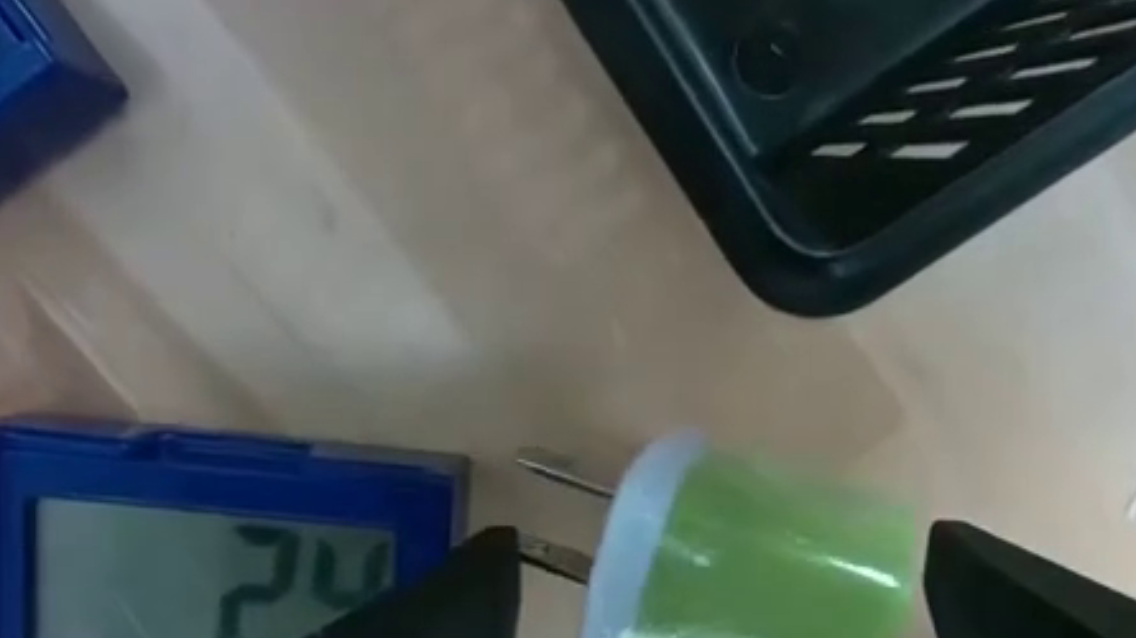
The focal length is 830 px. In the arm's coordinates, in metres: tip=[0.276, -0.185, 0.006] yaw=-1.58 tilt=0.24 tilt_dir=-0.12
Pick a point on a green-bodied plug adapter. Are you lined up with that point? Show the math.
Green-bodied plug adapter: pixel (751, 595)
Going straight down, the gripper lands at: (746, 574)
Error right in the picture ≈ -0.001 m
Error up in the picture ≈ 0.002 m
Picture right, in the arm's axes = (cos(yaw), sin(yaw)) = (cos(-1.58), sin(-1.58)) = (-0.009, -1.000)
Picture up, in the arm's axes = (-sin(yaw), cos(yaw)) = (1.000, -0.009)
Move = error right × picture right + error up × picture up = -0.001 × (-0.009, -1.000) + 0.002 × (1.000, -0.009) = (0.002, 0.001) m
Target = tip + move = (0.276, -0.185) + (0.002, 0.001) = (0.278, -0.184) m
Length of the move = √(0.002² + 0.001²) = 0.002 m
Lined up (within 0.02 m)? 0.002 < 0.02, so yes
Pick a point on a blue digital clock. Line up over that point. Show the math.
Blue digital clock: pixel (185, 555)
Going straight down, the gripper lands at: (746, 574)
Error right in the picture ≈ -0.075 m
Error up in the picture ≈ 0.001 m
Picture right, in the arm's axes = (cos(yaw), sin(yaw)) = (cos(-1.58), sin(-1.58)) = (-0.009, -1.000)
Picture up, in the arm's axes = (-sin(yaw), cos(yaw)) = (1.000, -0.009)
Move = error right × picture right + error up × picture up = -0.075 × (-0.009, -1.000) + 0.001 × (1.000, -0.009) = (0.002, 0.075) m
Target = tip + move = (0.276, -0.185) + (0.002, 0.075) = (0.278, -0.110) m
Length of the move = √(0.002² + 0.075²) = 0.075 m
Lined up already (within 0.02 m)? 0.075 ≥ 0.02, so no
